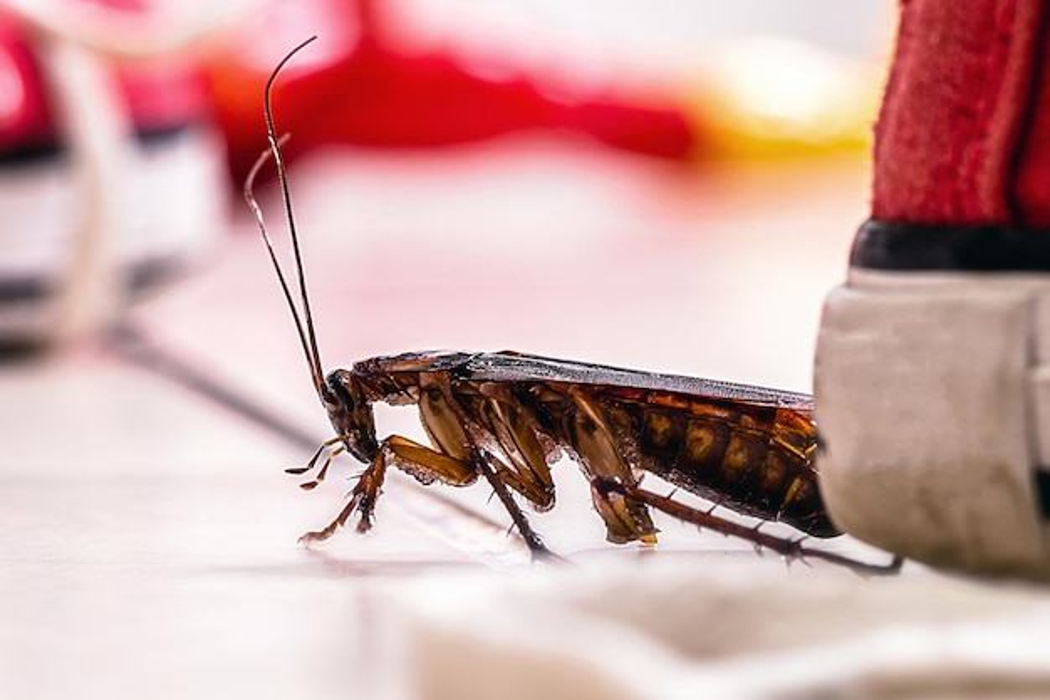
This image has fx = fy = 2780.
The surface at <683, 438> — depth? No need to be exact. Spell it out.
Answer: Nineteen centimetres
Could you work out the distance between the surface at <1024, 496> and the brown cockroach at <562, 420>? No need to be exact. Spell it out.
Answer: Four centimetres
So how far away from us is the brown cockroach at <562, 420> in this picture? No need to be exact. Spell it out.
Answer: Nineteen centimetres
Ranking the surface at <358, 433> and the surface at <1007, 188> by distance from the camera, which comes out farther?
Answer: The surface at <358, 433>
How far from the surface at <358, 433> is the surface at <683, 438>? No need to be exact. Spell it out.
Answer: Two centimetres
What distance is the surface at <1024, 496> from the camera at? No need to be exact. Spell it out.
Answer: Sixteen centimetres
